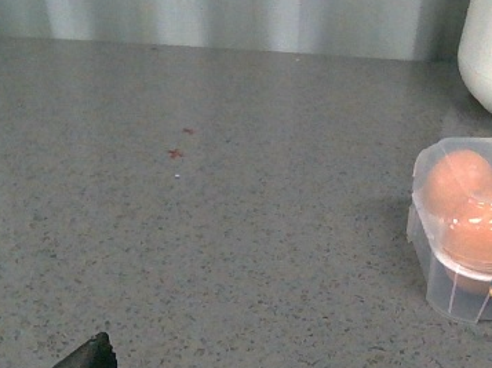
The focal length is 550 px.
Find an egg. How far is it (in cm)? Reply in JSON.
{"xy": [463, 174], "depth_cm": 28.9}
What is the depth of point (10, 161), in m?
0.418
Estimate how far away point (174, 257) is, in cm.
31.8
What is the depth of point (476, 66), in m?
0.522
